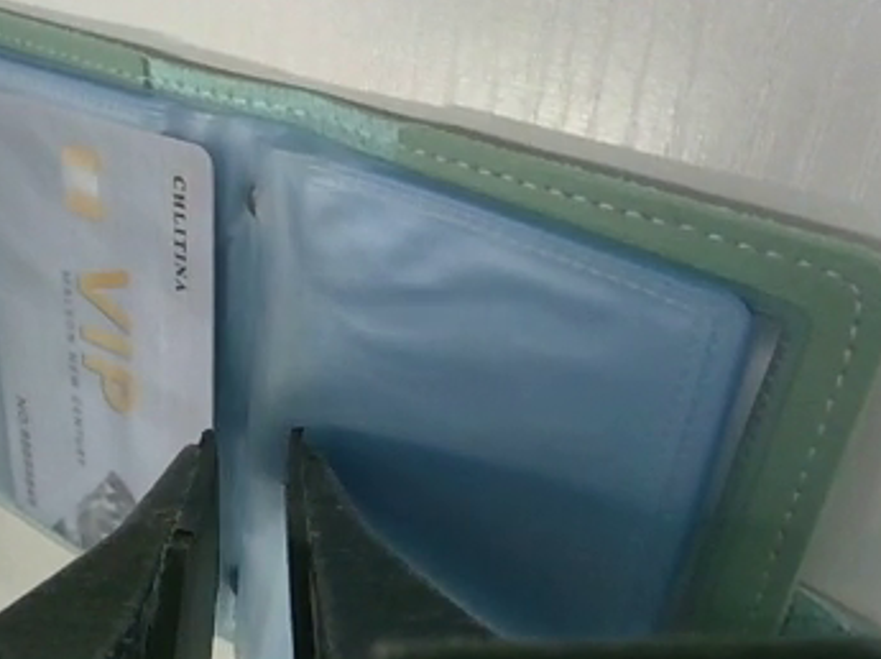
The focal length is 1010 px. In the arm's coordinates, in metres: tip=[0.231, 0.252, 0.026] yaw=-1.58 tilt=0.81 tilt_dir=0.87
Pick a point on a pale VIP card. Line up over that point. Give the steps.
Pale VIP card: at (100, 203)
Where the gripper would land: (267, 458)
Error right in the image: about -0.030 m
Error up in the image: about 0.036 m
Image right, in the arm's axes = (cos(yaw), sin(yaw)) = (cos(-1.58), sin(-1.58)) = (-0.009, -1.000)
Image up, in the arm's axes = (-sin(yaw), cos(yaw)) = (1.000, -0.009)
Move = error right * image right + error up * image up = -0.030 * (-0.009, -1.000) + 0.036 * (1.000, -0.009) = (0.036, 0.030) m
Goal = tip + move = (0.231, 0.252) + (0.036, 0.030) = (0.267, 0.282) m
Distance to move = sqrt(0.036^2 + 0.030^2) = 0.047 m
Already lined up (within 0.02 m)? 0.047 >= 0.02, so no
